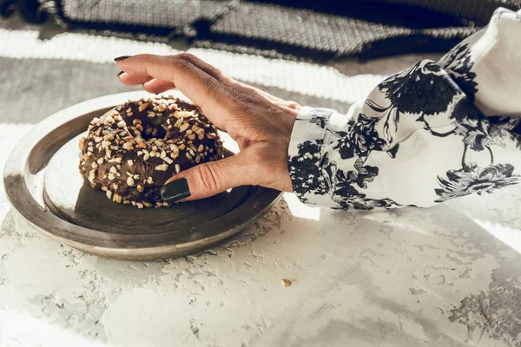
**Quick check: width of the chocolate donut? (Unit: cm) Round it.**
9 centimeters

**So how far away from us is the chocolate donut in this picture? (Unit: cm) Round it.**
47 centimeters

